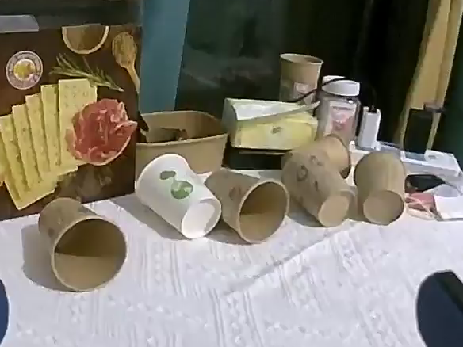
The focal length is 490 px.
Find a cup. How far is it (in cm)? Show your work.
Pixel: (253, 207)
Edges: (217, 170), (278, 226)
Span in the image = sqrt((278 - 217)^2 + (226 - 170)^2) = 83 px
Real span ≈ 9.5 cm
Depth = focal length * real span / span in the image = 490 * 9.5 / 83 = 56.1 cm
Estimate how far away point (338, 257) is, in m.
0.509
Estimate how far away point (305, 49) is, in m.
1.418
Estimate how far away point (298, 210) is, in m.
0.612
